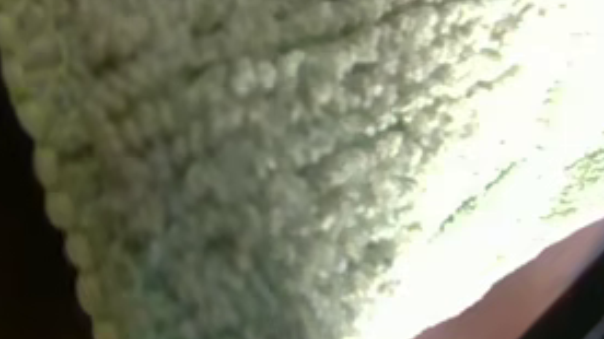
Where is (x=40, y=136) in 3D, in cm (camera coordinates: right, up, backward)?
(-2.4, 0.3, -6.3)

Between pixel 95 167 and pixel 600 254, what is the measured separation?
44.9 centimetres

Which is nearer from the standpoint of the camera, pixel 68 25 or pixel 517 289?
pixel 68 25

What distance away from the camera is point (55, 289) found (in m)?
0.082

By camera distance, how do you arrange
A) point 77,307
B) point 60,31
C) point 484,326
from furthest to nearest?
point 484,326 > point 77,307 > point 60,31

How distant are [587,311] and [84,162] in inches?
16.83

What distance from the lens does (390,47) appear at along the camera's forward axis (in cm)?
9.4

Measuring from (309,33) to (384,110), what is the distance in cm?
2.0

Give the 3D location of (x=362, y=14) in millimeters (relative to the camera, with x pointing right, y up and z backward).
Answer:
(7, 19, -88)

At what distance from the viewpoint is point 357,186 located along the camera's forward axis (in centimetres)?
9.9

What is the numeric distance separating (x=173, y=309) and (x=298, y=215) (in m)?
0.021

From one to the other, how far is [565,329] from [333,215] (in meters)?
0.376

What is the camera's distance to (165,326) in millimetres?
76

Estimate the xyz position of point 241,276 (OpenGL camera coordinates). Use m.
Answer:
(-0.007, -0.012, -0.082)

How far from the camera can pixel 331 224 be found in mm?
95

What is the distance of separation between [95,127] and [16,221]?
0.014m

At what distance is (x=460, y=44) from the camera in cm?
10.7

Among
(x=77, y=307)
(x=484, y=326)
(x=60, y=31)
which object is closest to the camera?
(x=60, y=31)

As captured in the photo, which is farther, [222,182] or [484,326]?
[484,326]

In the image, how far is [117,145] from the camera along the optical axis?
0.068 metres

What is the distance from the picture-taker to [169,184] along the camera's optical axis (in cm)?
7.4

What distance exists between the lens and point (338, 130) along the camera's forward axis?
0.302ft
